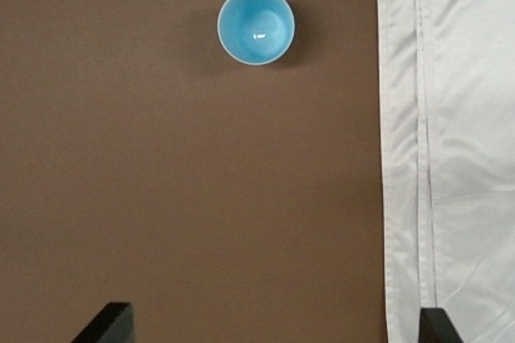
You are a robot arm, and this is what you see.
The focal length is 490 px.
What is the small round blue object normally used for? Holding drinks
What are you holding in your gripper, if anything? I'm not holding anything; my gripper is open.
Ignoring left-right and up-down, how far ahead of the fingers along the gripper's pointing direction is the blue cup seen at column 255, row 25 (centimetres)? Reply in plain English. 40.6 cm along the approach axis.
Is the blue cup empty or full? Empty
